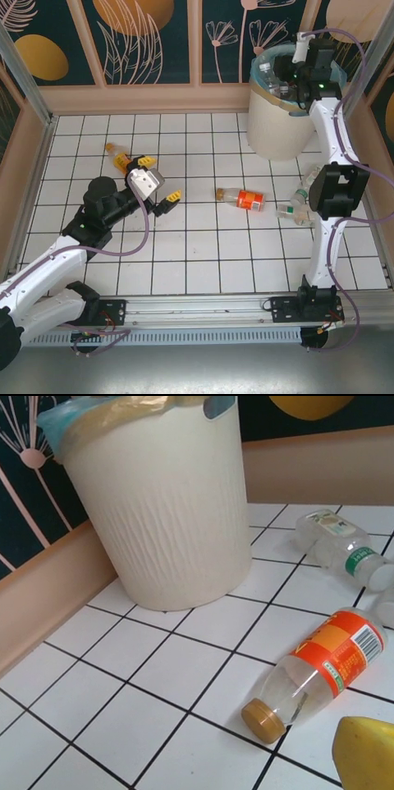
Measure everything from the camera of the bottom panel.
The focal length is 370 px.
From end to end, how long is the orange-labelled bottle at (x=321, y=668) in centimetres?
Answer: Roughly 16.1 centimetres.
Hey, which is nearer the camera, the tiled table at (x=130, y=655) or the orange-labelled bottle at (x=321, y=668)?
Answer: The orange-labelled bottle.
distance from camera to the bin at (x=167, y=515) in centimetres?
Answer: Roughly 45.8 centimetres.
